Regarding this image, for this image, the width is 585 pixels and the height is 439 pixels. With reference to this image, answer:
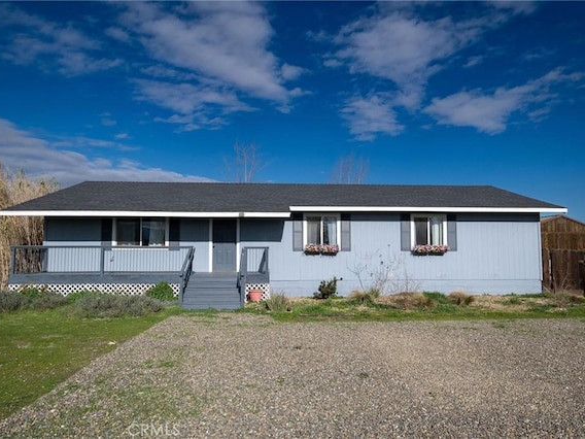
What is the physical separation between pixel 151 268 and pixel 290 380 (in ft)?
30.7

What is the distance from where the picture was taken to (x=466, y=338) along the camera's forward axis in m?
8.06

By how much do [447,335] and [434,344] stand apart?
972mm

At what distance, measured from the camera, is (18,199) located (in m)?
14.9

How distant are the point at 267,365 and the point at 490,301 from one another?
9.61 metres

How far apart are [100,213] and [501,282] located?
1348 centimetres

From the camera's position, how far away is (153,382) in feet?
17.8

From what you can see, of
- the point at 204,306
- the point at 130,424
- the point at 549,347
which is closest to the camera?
the point at 130,424

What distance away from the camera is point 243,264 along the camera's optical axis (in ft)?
40.2

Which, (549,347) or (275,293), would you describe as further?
(275,293)

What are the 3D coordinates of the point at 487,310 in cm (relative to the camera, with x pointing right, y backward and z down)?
(533, -1157, 249)

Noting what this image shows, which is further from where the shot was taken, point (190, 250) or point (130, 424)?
point (190, 250)

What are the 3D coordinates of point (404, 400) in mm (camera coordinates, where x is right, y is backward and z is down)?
(1261, -4774, 2042)

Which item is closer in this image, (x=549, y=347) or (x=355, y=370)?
(x=355, y=370)

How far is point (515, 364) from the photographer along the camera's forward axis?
6306 millimetres

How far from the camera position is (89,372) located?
5839 millimetres

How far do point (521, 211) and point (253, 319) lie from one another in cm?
1003

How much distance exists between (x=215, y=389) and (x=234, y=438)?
1393 mm

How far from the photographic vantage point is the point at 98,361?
6.41 m

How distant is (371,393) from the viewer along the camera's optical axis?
5.02 m

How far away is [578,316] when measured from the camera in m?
10.6

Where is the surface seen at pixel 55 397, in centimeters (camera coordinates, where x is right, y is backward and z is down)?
(-276, -487, 206)

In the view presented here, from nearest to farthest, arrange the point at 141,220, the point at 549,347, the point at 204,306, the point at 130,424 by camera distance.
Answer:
the point at 130,424, the point at 549,347, the point at 204,306, the point at 141,220
